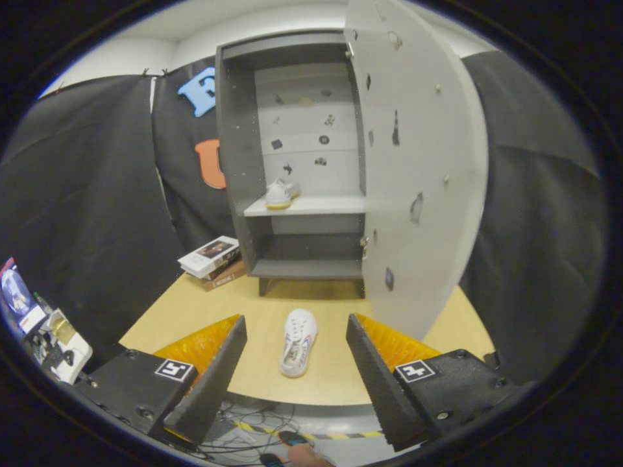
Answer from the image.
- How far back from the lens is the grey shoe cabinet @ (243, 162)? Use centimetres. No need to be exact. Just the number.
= 55
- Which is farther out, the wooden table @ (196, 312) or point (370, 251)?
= wooden table @ (196, 312)
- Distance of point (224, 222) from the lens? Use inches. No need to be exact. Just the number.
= 43
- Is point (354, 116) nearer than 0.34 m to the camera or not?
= No
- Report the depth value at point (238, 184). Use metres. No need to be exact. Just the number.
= 0.53
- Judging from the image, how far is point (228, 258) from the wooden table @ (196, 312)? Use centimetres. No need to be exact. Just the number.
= 27
